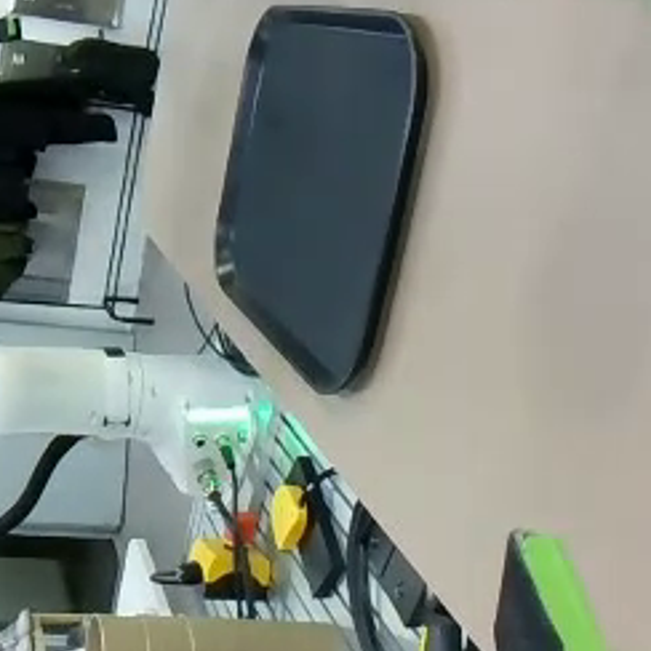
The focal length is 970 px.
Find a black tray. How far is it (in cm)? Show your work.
Location: (332, 89)
Opposite edges: (286, 354), (350, 11)
Apparent size = √((350 − 286)² + (354 − 11)²) = 349 px
Physical size ≈ 26.3 cm
Depth = focal length × physical size ÷ apparent size = 970 × 26.3 ÷ 349 = 73.1 cm
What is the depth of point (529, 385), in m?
0.46
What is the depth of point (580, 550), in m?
0.41
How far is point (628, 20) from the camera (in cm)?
40.9
